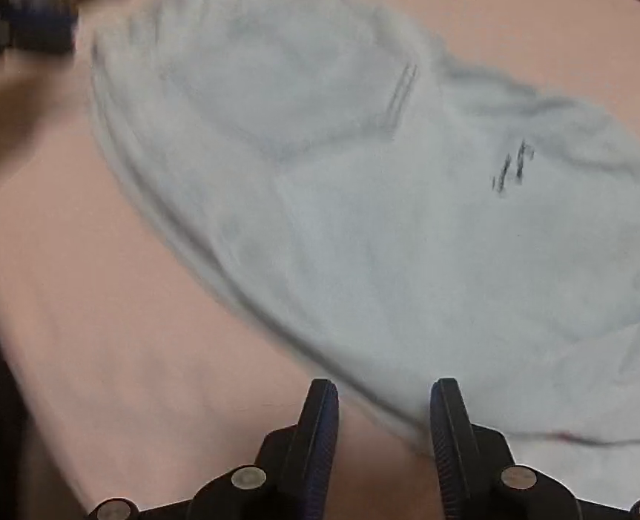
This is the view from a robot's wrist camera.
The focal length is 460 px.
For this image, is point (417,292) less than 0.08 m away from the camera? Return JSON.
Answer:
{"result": false}
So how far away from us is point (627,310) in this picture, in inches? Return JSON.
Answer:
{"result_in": 6.0}
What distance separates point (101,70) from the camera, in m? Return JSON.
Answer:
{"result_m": 0.252}
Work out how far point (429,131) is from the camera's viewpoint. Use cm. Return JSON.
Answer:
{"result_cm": 20.5}
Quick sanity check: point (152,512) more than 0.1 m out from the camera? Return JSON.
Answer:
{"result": false}
